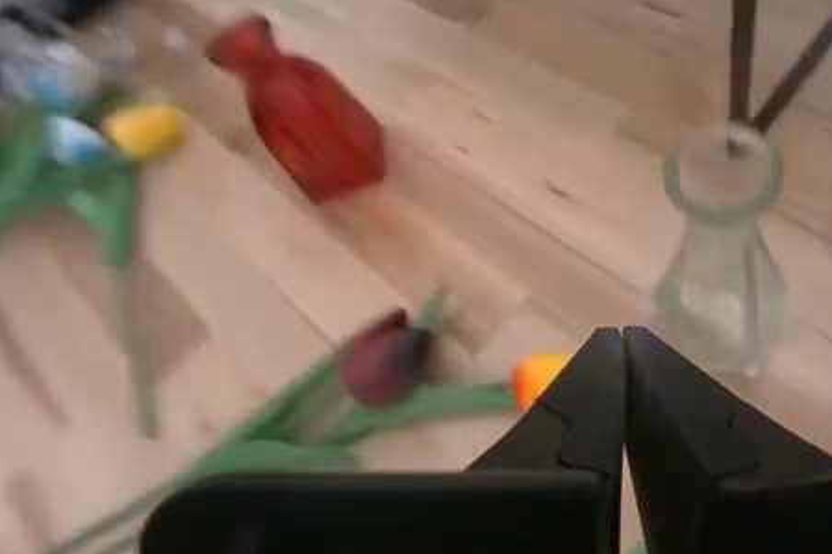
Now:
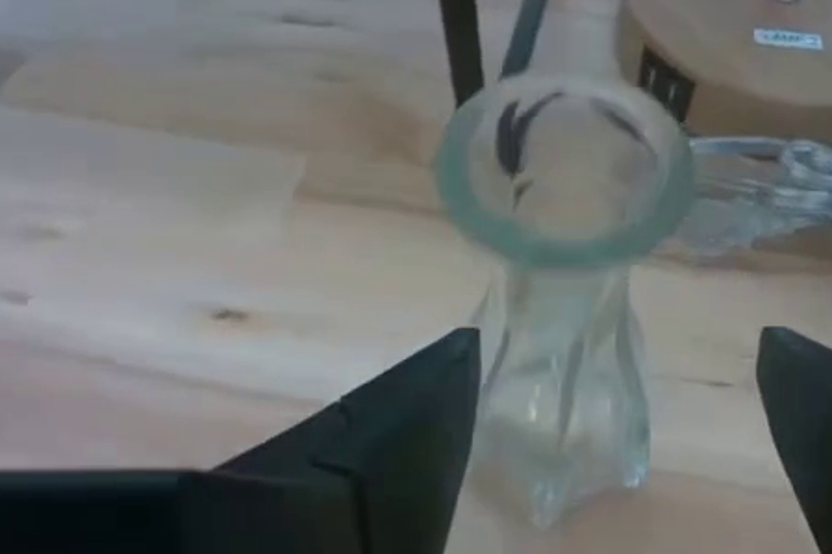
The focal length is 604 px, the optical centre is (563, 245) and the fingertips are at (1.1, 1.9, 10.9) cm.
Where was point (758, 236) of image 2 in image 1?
out of view
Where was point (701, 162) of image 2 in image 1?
out of view
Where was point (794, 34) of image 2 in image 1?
out of view
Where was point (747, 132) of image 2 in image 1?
out of view
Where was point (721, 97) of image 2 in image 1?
out of view
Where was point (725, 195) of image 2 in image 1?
out of view
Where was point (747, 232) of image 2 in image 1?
out of view
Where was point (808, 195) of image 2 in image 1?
out of view
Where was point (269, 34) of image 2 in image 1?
[632, 13]
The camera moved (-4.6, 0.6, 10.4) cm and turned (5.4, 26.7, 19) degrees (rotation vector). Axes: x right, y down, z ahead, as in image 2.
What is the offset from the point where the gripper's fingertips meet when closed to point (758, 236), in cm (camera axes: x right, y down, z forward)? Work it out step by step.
Same point in image 1: out of view, so can't triangulate
Depth by eye ~ 21.6 cm
Right of the camera = (x - centre x) * depth / focal length = (758 - 563) * 21.6 / 604 = 7.0 cm
Down from the camera = (y - centre y) * depth / focal length = (236 - 245) * 21.6 / 604 = -0.3 cm
Offset = (right, down, depth) - fingertips = (7.0, -0.3, 21.6) - (1.1, 1.9, 10.9) = (5.9, -2.2, 10.7) cm
If I closed now, would that point be between the fingertips? no
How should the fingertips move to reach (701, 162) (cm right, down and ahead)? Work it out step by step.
Same point in image 1: out of view, so can't triangulate
Depth by eye ~ 22.4 cm
Right of the camera = (x - centre x) * depth / focal length = (701 - 563) * 22.4 / 604 = 5.1 cm
Down from the camera = (y - centre y) * depth / focal length = (162 - 245) * 22.4 / 604 = -3.1 cm
Offset = (right, down, depth) - fingertips = (5.1, -3.1, 22.4) - (1.1, 1.9, 10.9) = (4.0, -5.0, 11.5) cm
If I closed now, would that point be between the fingertips? no
